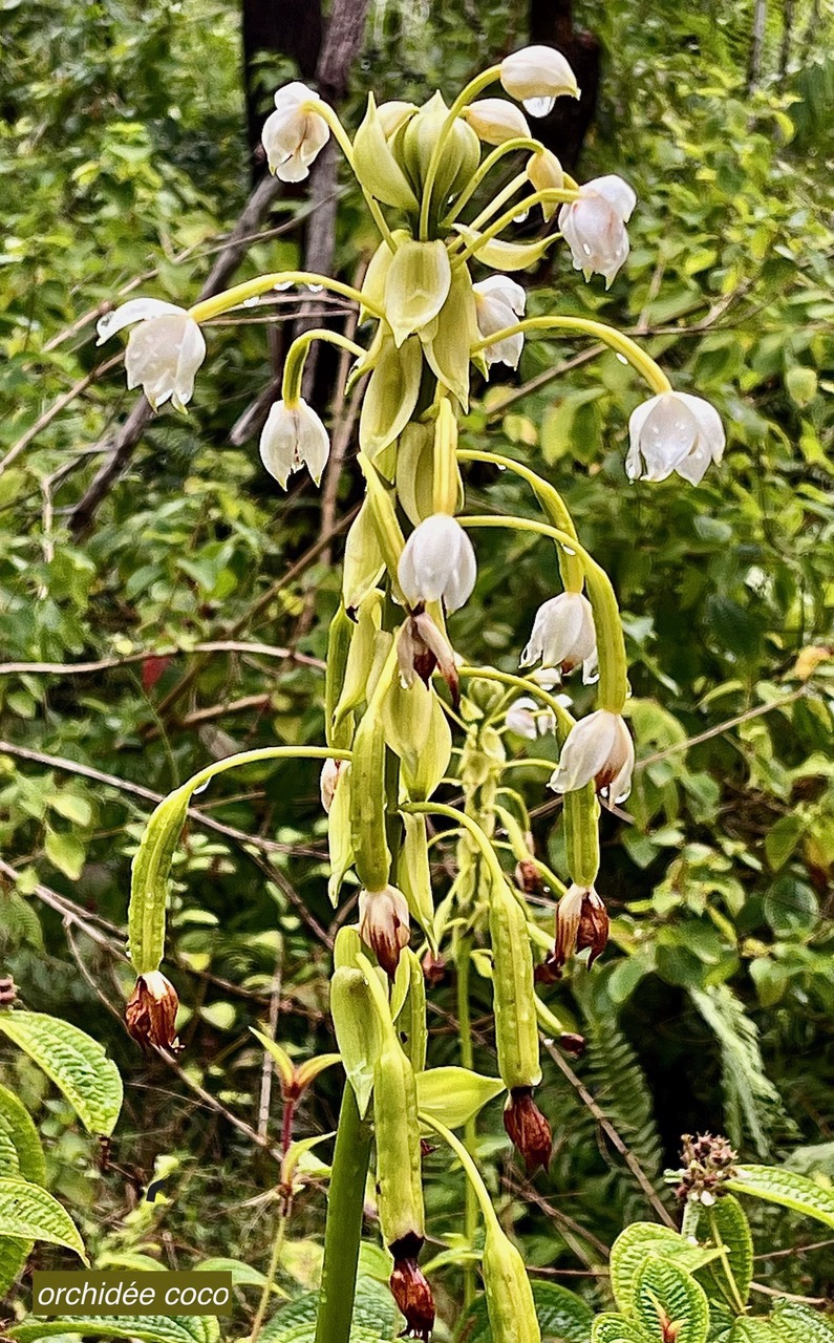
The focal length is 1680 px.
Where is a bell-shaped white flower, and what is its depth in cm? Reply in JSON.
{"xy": [157, 348], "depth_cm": 34.2}
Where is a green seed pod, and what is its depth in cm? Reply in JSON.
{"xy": [513, 992], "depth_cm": 32.3}
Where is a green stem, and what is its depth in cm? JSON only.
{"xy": [470, 1123], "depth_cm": 51.3}
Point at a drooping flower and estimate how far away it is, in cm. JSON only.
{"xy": [599, 226], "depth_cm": 33.7}
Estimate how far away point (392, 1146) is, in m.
0.310
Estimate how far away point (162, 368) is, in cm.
34.3
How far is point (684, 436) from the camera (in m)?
0.344
